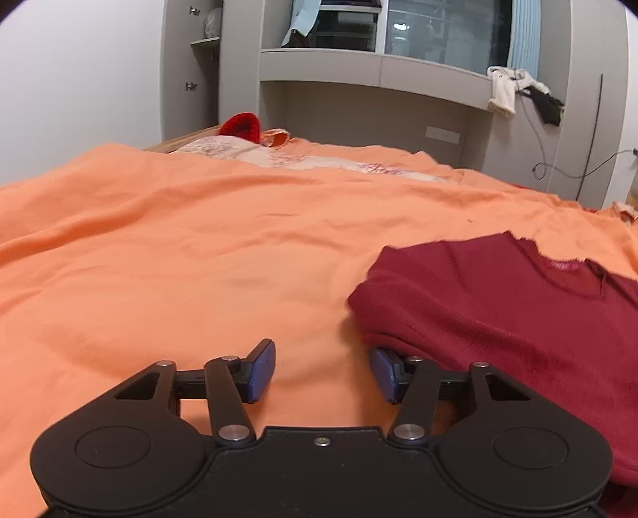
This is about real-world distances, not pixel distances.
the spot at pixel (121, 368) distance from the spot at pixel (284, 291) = 135mm.
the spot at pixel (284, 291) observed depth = 234mm.
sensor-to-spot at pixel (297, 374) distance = 157mm.
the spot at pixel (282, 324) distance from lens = 192mm.
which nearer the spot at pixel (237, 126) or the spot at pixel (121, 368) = The spot at pixel (121, 368).
